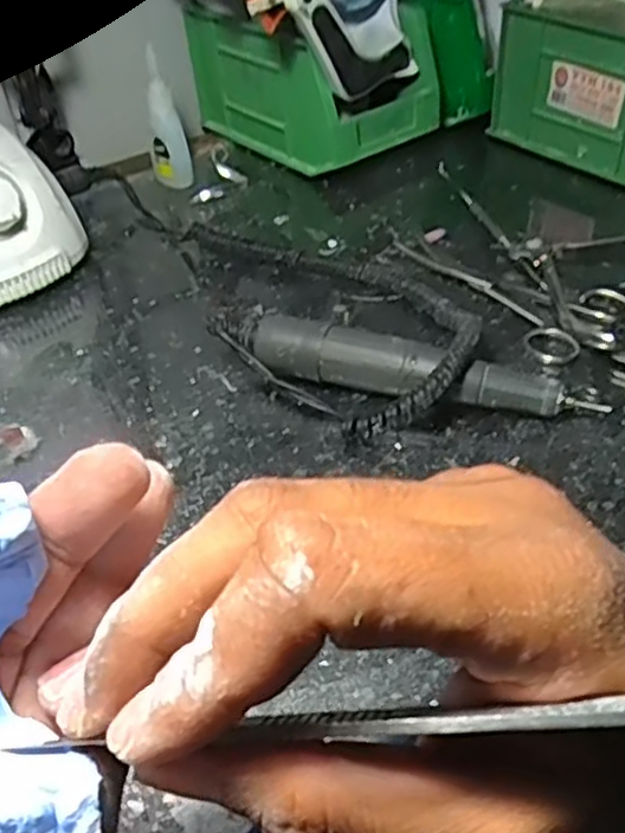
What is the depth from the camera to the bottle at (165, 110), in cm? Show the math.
Opposite edges: (150, 44), (177, 190)
Real size across the line of sight ~ 10.0 cm
Size in the image = sqrt((177 - 150)**2 + (190 - 44)**2) = 148 px
Focal length ~ 760 px
Depth = focal length * real size / size in the image = 760 * 10.0 / 148 = 51.4 cm
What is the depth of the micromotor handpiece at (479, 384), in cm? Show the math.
Opposite edges: (250, 338), (609, 409)
Real size across the line of sight ~ 17.1 cm
Size in the image = sqrt((609 - 250)**2 + (409 - 338)**2) = 366 px
Depth = focal length * real size / size in the image = 760 * 17.1 / 366 = 35.5 cm
